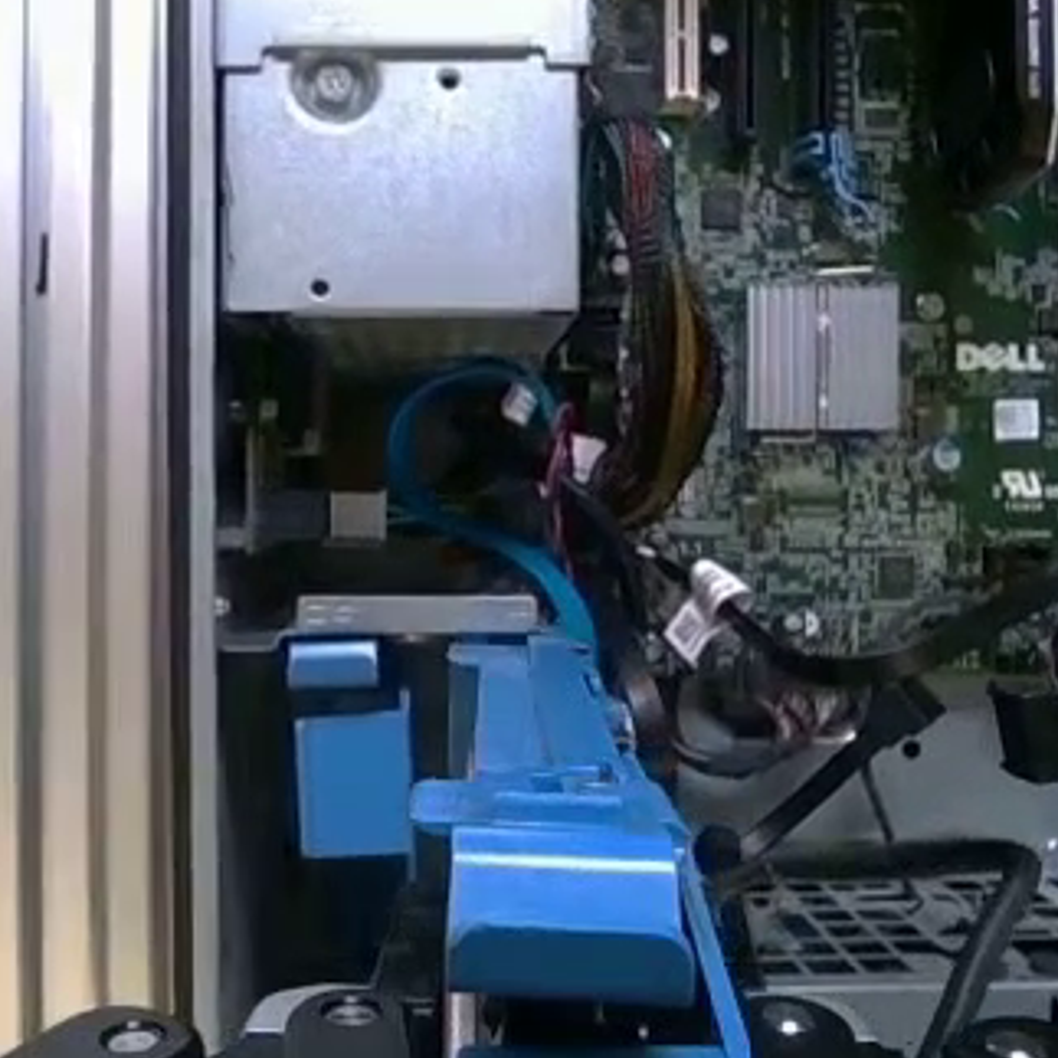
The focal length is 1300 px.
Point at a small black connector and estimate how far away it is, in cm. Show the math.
Position in the image: (1036, 715)
Edge pixels: (1035, 686), (1035, 781)
Size in pixels = 781 - 686 = 95 px
True size ≈ 1.4 cm
Distance from the camera = focal length · true size / size in pixels = 1300 · 1.4 / 95 = 19.2 cm
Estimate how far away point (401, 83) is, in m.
0.226
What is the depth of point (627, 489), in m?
0.314
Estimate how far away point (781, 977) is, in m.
0.304
